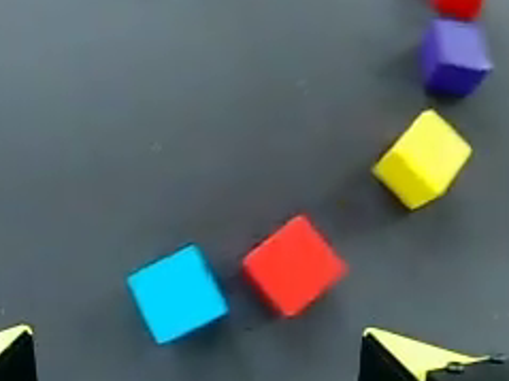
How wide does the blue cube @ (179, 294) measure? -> ~0.033m
